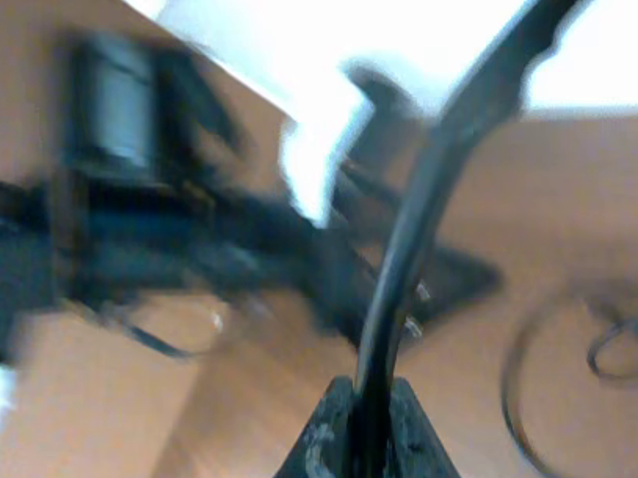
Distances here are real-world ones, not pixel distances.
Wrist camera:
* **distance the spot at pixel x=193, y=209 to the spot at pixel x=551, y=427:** 376mm
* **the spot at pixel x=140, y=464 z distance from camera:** 954mm
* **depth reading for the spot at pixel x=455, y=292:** 252mm
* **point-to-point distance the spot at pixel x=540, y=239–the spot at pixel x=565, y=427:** 189mm
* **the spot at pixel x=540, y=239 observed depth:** 519mm
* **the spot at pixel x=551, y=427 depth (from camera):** 438mm
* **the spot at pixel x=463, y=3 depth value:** 482mm
